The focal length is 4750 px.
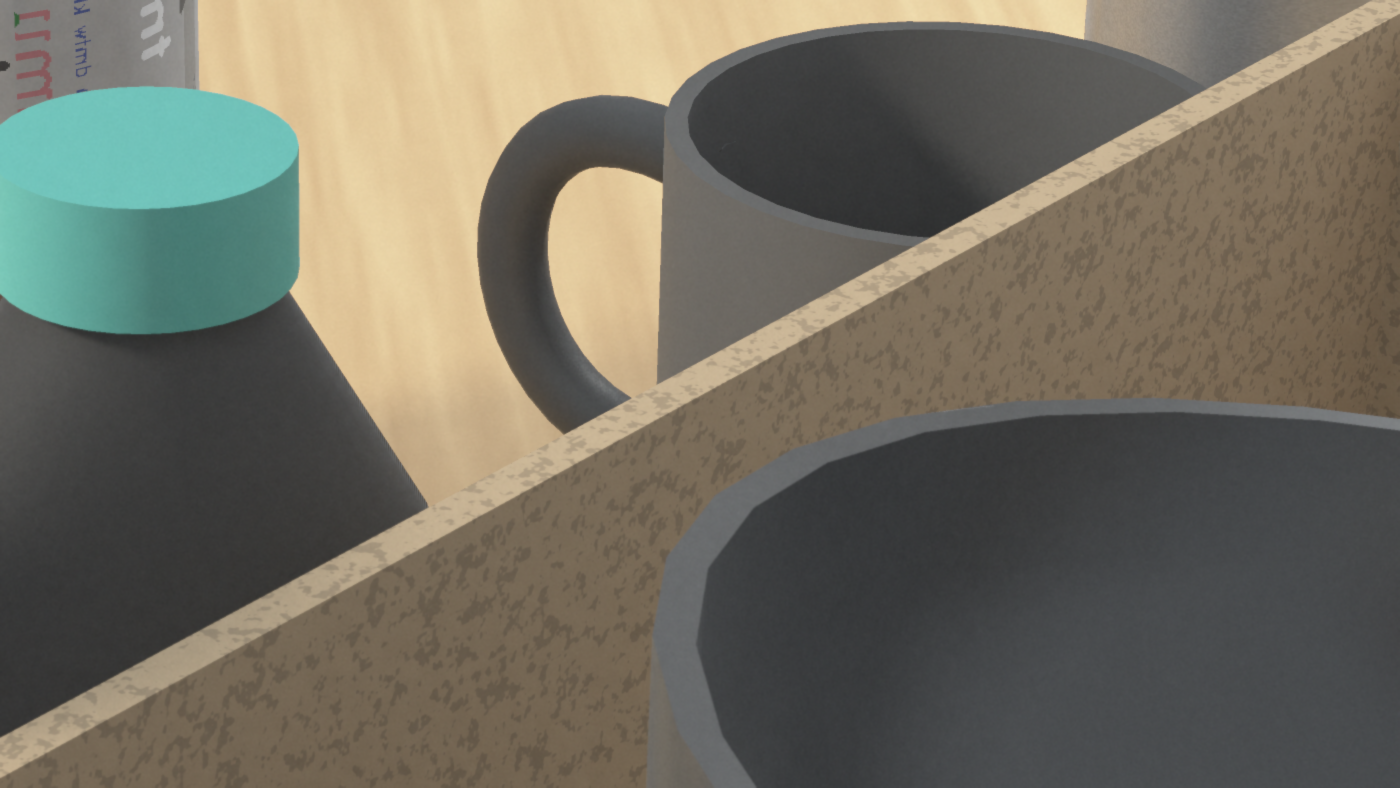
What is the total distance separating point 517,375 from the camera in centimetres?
67.1

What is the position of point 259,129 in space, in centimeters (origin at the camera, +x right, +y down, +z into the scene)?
(-4.3, -2.6, 46.4)

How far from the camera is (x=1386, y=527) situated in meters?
0.404

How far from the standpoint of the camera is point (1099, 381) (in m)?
0.517

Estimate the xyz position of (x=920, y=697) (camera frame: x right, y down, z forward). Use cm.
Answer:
(1.7, 2.4, 37.5)

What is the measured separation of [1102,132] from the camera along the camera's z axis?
0.650 m

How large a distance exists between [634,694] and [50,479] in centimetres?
6.0

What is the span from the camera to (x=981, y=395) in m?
0.497

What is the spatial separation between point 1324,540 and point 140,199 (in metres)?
0.119

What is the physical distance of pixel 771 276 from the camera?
0.597 meters

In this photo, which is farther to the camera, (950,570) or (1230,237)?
(1230,237)

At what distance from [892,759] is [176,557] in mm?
106

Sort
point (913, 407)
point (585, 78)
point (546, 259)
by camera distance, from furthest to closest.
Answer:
point (585, 78) > point (546, 259) > point (913, 407)

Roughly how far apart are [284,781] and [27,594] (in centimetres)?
4.8

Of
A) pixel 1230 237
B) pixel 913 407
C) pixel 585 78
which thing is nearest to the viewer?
pixel 913 407

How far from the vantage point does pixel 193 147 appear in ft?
1.507

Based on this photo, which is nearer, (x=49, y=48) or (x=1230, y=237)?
(x=1230, y=237)

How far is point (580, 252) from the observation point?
2.532 feet

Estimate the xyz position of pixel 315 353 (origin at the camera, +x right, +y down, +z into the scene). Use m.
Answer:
(-0.038, -0.004, 0.468)

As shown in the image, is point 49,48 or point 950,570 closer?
point 950,570

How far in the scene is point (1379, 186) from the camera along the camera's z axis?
0.558m

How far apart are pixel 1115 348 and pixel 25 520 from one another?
0.419 ft

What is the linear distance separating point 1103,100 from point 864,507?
0.948 ft
